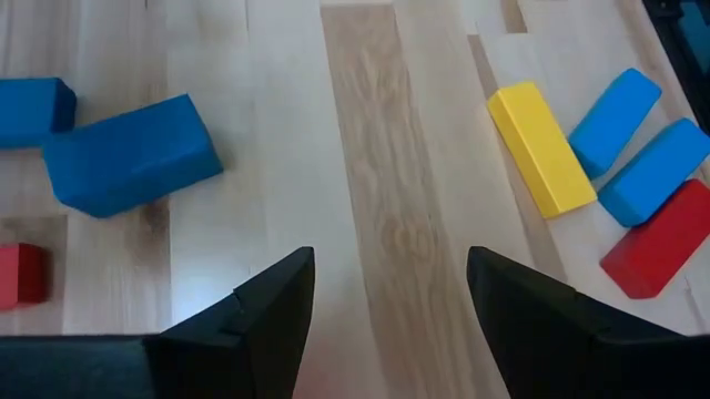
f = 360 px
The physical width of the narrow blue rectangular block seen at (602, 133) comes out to 2.6 centimeters.
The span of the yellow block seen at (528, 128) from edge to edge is 2.8 centimeters.
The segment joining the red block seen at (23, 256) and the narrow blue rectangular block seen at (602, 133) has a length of 28.5 centimeters.
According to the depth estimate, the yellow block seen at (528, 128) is 19.2 centimeters from the camera.
